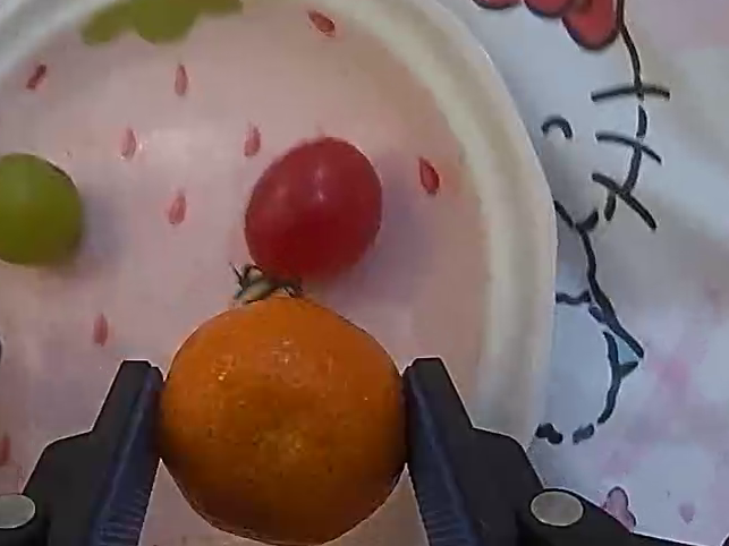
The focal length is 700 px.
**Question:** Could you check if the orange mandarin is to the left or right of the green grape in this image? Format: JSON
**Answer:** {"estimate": "right"}

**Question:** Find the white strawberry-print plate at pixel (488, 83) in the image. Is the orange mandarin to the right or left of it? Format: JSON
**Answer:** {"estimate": "left"}

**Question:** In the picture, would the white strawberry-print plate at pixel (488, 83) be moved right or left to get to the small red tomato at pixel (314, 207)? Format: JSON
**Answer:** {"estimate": "left"}

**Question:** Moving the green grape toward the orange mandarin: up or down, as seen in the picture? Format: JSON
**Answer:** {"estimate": "down"}

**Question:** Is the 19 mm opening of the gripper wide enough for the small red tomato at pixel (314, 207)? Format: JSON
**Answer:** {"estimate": false}

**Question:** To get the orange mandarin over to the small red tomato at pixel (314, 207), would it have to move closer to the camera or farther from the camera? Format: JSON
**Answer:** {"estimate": "farther"}

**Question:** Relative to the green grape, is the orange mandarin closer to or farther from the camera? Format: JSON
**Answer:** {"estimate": "closer"}

